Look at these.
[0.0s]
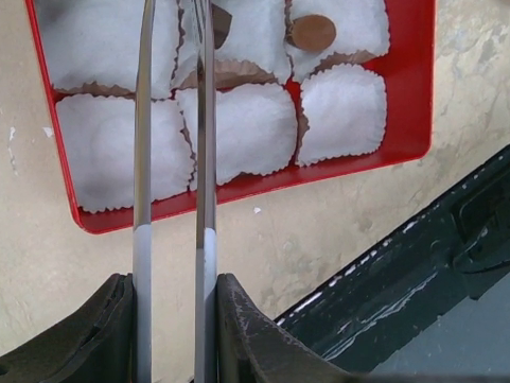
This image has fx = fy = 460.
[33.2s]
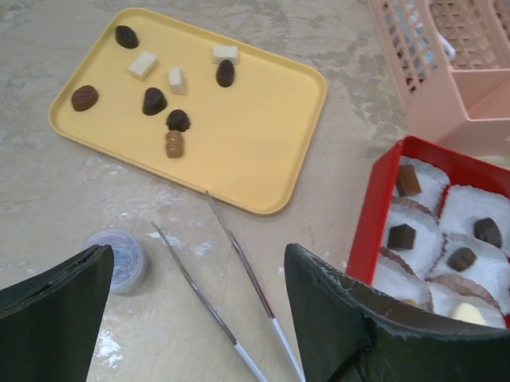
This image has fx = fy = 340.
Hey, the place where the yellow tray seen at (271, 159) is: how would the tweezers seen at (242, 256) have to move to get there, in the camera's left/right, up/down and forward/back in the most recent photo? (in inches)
1.5 inches right / 4.3 inches up / 1.7 inches forward

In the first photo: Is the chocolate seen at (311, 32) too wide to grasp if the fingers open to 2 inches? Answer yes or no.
no

